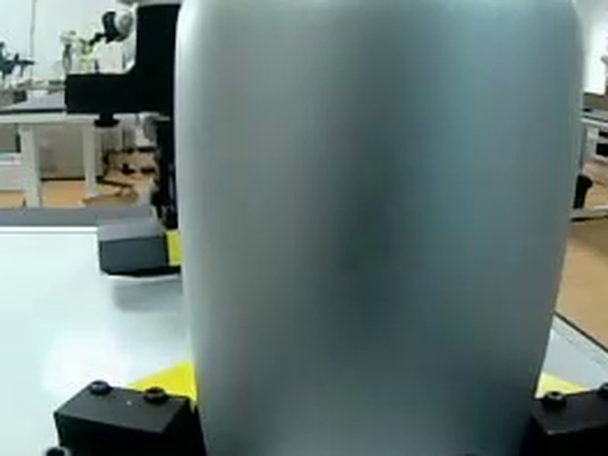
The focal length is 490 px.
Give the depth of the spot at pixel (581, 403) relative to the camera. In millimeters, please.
Approximately 77 millimeters.

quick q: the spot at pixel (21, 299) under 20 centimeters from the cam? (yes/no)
No.

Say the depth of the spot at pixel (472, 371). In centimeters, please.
Approximately 6.2 centimeters.

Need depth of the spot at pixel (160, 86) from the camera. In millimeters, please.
Approximately 314 millimeters.

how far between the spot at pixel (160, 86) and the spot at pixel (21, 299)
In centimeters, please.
Approximately 19.7 centimeters.

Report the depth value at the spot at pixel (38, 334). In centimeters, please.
Approximately 29.3 centimeters.

